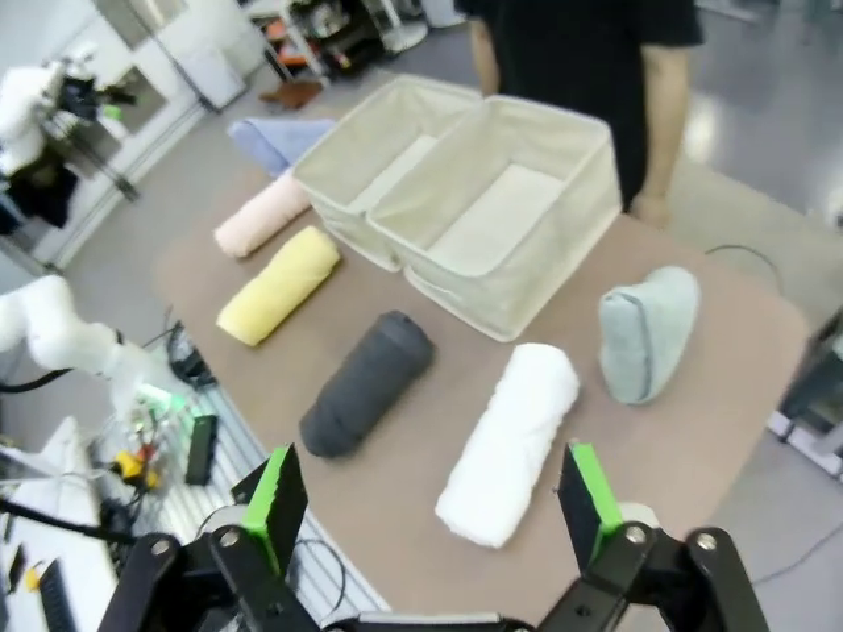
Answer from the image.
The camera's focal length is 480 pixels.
I'm curious how wide the white roll at (511,441) is. Roughly is fine.
Around 8 centimeters
How long is the white roll at (511,441), as best you can tell? Roughly is fine.
Around 22 centimeters
